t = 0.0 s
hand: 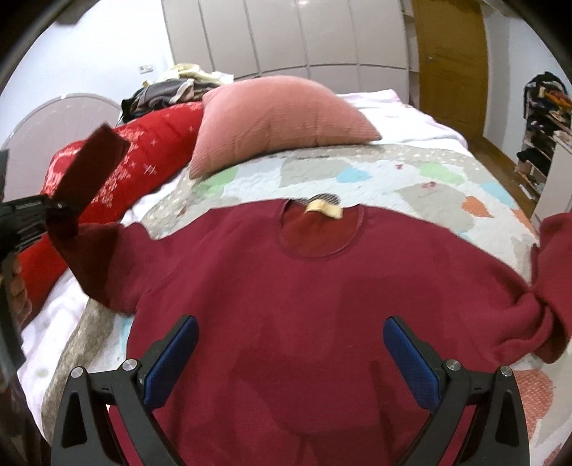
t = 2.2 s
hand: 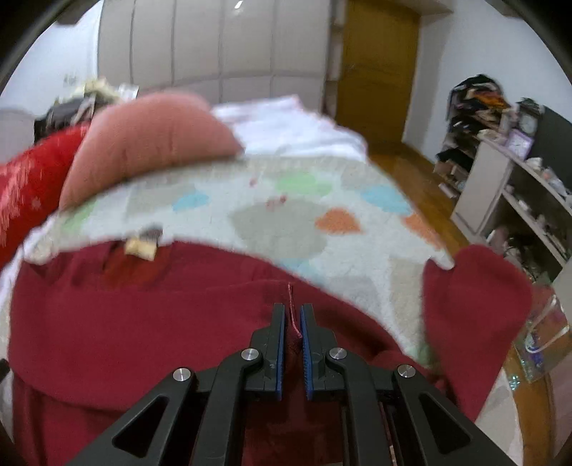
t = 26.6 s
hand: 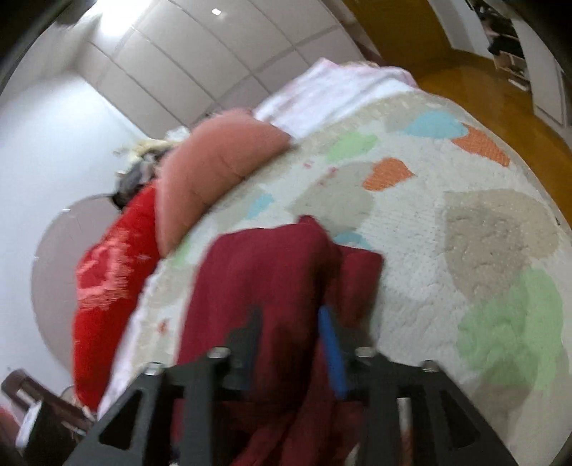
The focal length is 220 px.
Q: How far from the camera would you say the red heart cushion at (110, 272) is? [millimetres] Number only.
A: 533
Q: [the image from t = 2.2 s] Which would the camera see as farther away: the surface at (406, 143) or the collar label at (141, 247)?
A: surface at (406, 143)
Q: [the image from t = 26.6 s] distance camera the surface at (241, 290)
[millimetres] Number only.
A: 192
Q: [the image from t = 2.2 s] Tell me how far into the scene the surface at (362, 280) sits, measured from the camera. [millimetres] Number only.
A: 213
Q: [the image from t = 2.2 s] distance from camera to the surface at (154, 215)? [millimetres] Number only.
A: 283
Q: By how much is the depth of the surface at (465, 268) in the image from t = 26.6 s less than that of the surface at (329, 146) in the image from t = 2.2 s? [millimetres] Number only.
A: 400
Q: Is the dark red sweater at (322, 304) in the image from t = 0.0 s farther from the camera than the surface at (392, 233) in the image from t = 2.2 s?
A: no
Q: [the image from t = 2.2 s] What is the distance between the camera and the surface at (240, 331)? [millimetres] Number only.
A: 151
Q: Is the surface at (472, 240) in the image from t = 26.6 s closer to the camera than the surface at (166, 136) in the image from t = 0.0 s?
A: yes
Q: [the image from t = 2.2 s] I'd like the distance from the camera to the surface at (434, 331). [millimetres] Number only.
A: 157
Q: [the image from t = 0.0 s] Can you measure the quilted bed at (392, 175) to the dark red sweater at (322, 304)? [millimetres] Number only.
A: 273
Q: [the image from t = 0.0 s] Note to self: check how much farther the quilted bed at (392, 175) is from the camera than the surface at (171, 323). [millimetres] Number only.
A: 143
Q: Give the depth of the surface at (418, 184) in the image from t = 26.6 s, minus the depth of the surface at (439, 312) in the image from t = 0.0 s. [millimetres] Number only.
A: 38
